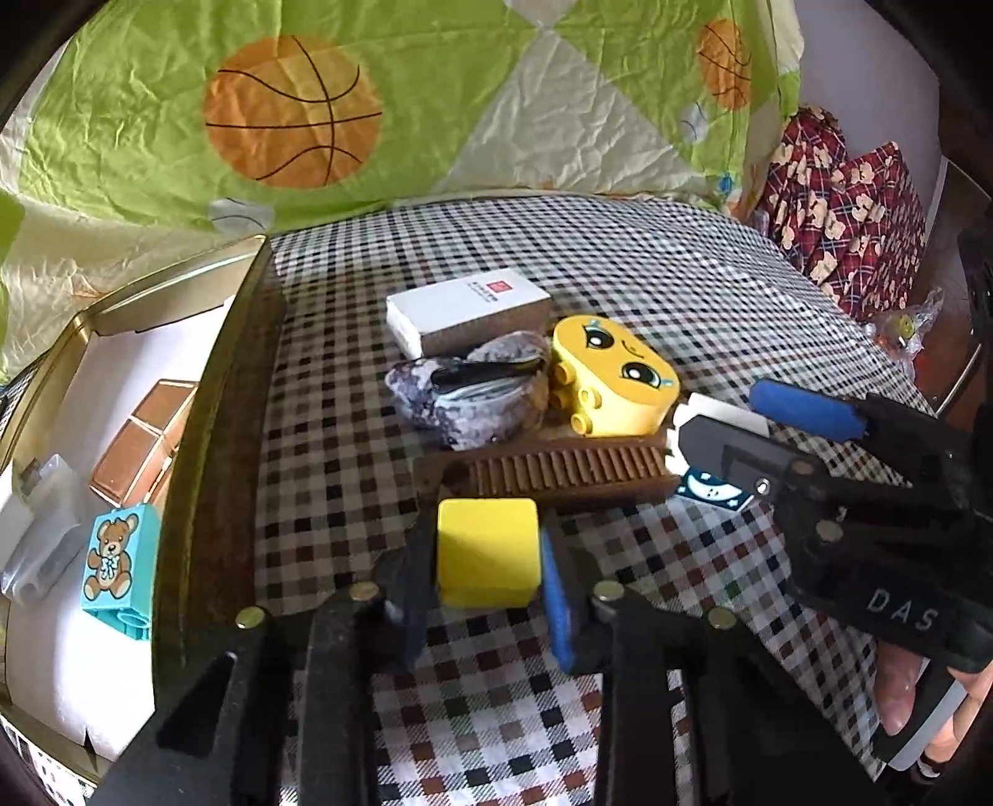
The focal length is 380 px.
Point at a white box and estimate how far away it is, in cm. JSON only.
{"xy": [450, 317], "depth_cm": 17.1}
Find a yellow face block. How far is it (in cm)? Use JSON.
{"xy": [619, 387], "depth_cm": 13.7}
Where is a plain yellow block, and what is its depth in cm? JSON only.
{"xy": [488, 538], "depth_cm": 10.2}
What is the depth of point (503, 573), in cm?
9.7
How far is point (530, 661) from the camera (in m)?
0.10
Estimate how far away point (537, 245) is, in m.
0.29
